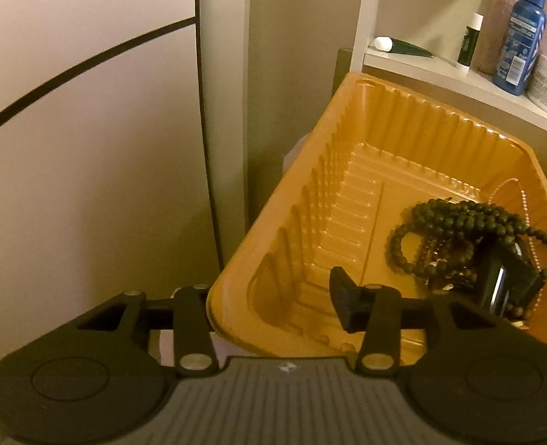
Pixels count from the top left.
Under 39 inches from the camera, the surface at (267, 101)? yep
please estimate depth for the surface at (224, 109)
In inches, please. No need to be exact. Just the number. 18
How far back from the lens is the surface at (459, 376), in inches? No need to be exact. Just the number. 2
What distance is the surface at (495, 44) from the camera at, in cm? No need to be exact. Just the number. 24
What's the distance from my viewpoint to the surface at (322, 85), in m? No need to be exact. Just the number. 0.41
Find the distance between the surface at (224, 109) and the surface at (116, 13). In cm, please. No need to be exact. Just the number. 23
